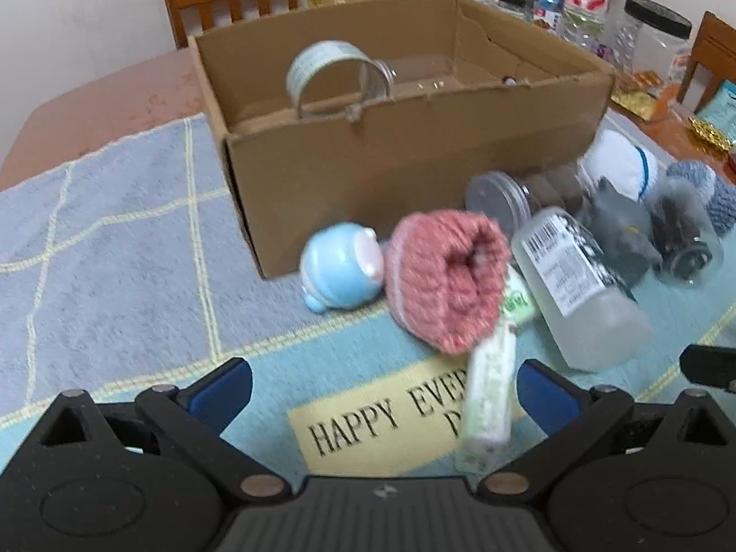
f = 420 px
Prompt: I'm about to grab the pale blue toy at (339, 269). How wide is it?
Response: roughly 0.046 m

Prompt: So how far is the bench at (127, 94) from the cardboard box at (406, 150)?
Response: 0.471 m or so.

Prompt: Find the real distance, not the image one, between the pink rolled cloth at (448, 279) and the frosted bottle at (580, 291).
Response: Best guess: 0.069 m.

